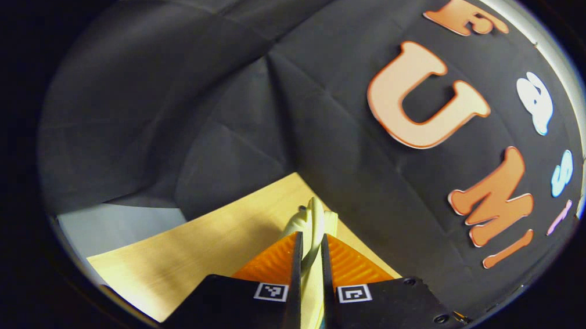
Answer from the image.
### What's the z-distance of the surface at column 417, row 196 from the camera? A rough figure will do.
about 46cm

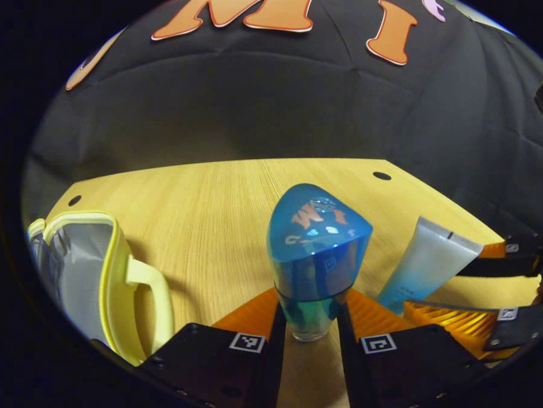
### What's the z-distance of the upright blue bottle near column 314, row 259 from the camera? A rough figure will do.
about 6cm

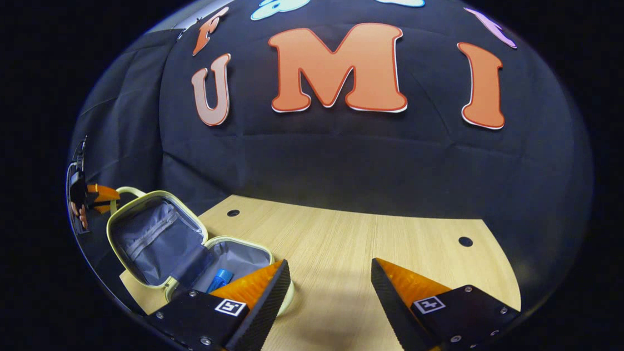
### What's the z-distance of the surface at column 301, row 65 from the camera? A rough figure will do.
about 39cm

